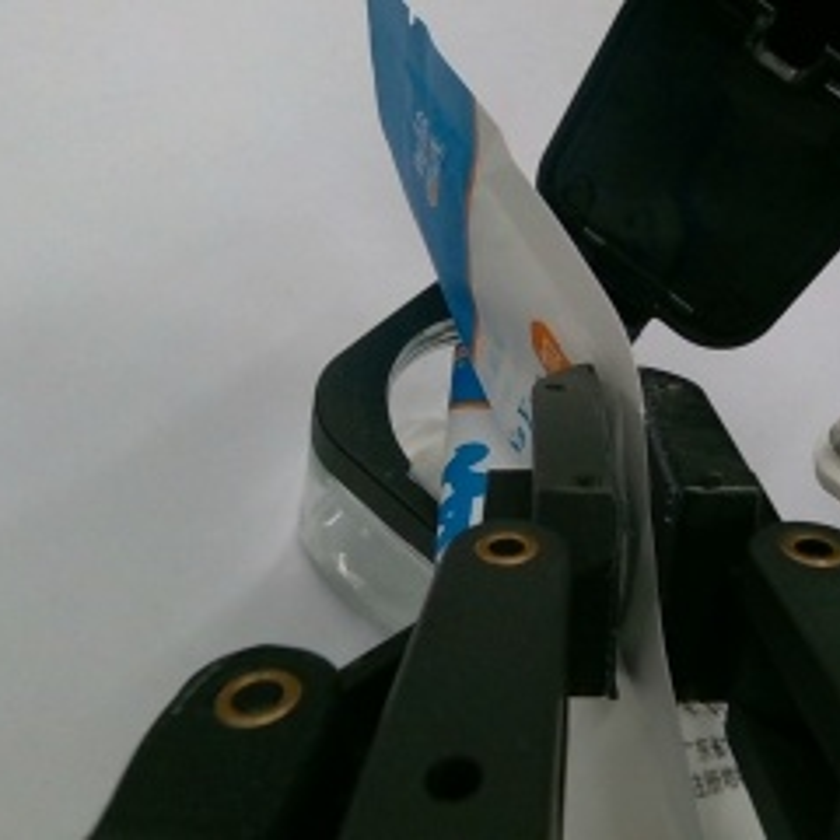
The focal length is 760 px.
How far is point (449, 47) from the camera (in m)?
0.39
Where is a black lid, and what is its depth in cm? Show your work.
Position in the image: (719, 173)
Edges: (594, 65), (821, 268)
Apparent size = √((821 - 594)² + (268 - 65)²) = 305 px
Actual size ≈ 7.2 cm
Depth = focal length × actual size / apparent size = 760 × 7.2 / 305 = 17.9 cm
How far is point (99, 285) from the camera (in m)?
0.26
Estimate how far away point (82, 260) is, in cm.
26.0
